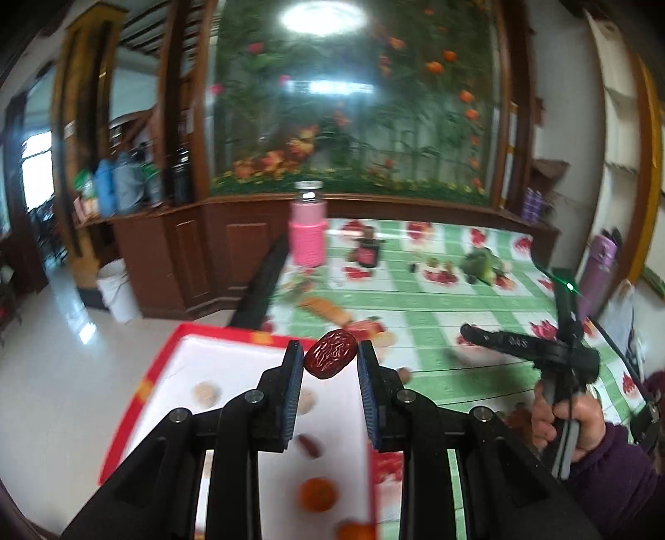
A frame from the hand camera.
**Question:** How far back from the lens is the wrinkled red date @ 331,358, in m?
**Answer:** 0.11m from the camera.

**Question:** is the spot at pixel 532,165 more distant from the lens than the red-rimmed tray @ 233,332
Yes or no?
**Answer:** Yes.

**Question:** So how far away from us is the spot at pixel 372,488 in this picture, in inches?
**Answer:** Around 7in.

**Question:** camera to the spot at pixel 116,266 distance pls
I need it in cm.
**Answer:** I'd say 135cm.

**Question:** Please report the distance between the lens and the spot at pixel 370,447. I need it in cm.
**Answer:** Maybe 22cm.

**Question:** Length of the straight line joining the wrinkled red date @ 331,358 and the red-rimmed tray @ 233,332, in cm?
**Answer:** Roughly 26cm.

